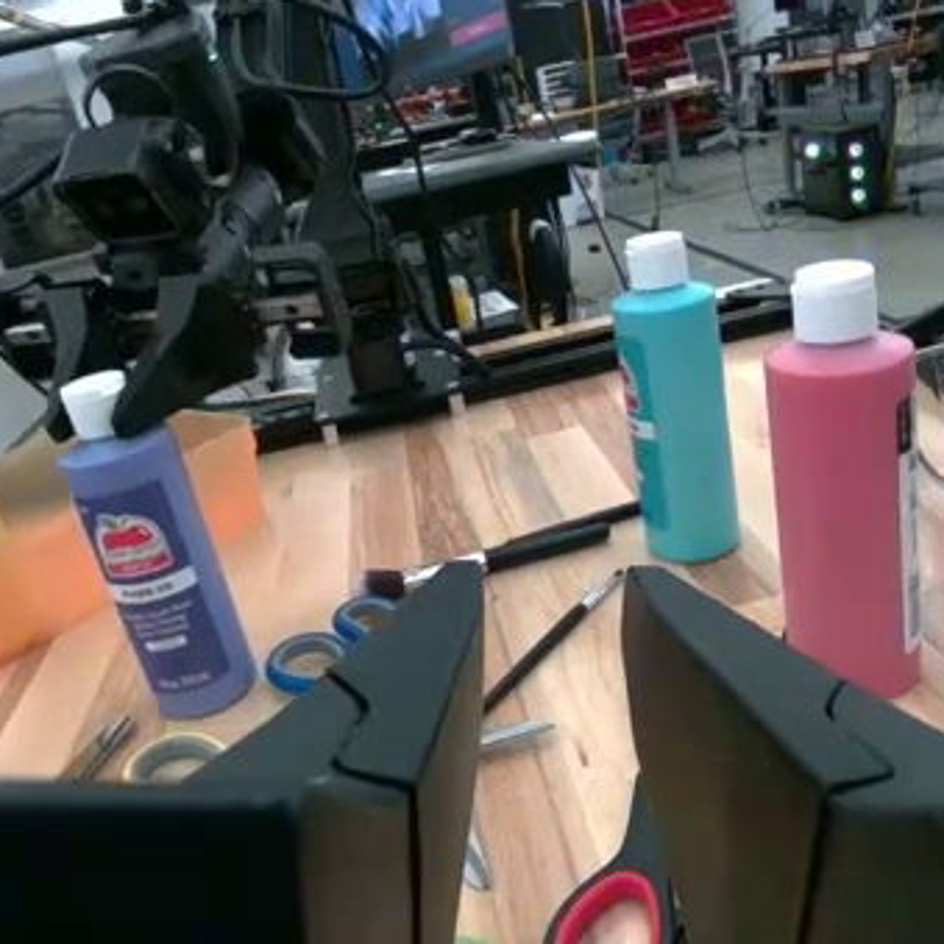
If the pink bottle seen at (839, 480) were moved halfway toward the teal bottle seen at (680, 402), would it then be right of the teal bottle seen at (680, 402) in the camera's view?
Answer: yes
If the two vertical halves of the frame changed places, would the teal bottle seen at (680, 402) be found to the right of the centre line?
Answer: no
